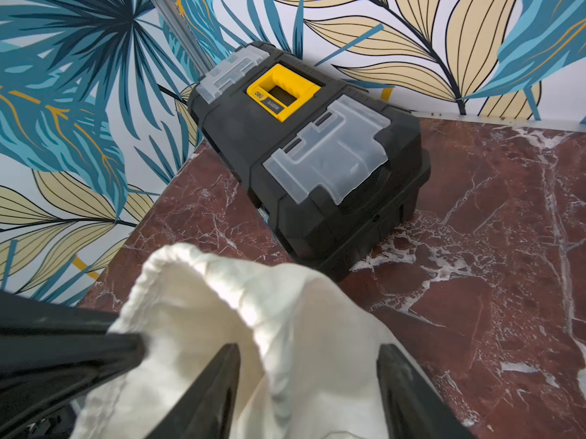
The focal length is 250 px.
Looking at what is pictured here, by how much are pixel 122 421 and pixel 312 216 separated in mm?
186

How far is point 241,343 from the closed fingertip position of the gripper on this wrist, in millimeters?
34

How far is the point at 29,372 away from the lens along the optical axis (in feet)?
0.271

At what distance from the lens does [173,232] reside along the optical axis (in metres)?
0.579

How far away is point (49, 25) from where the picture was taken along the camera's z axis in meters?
0.488

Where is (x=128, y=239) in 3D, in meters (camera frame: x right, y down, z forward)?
(-0.402, 0.044, 0.631)

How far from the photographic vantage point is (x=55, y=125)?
0.531 metres

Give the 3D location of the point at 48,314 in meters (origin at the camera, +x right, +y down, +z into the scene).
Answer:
(-0.080, 0.029, 0.087)

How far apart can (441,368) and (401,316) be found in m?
0.067

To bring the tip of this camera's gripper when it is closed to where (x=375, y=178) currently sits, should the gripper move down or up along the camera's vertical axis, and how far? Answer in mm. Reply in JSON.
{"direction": "up", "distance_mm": 91}

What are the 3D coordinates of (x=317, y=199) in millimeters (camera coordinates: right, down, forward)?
(25, -19, 243)

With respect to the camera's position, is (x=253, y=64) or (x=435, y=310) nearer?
(x=435, y=310)

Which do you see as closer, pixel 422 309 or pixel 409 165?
pixel 409 165

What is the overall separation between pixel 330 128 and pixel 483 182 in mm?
271

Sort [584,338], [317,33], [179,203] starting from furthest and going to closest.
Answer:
[179,203], [317,33], [584,338]

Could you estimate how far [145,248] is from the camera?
58.9cm

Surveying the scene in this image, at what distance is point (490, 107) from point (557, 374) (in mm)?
392

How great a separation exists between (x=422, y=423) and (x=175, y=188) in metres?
0.692

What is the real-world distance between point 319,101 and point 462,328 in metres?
0.321

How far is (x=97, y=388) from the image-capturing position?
101 mm

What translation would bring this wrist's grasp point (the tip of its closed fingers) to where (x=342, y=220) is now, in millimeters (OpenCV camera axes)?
(48, -49, 170)

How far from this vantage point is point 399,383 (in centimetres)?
7.4

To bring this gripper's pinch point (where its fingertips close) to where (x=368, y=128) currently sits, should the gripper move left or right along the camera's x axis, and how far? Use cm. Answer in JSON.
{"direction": "right", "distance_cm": 7.5}

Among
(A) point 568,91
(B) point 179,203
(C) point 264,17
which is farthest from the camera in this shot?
(B) point 179,203

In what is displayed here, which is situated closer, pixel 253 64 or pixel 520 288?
pixel 520 288

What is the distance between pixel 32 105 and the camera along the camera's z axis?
0.498 meters

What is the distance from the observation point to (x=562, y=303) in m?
0.271
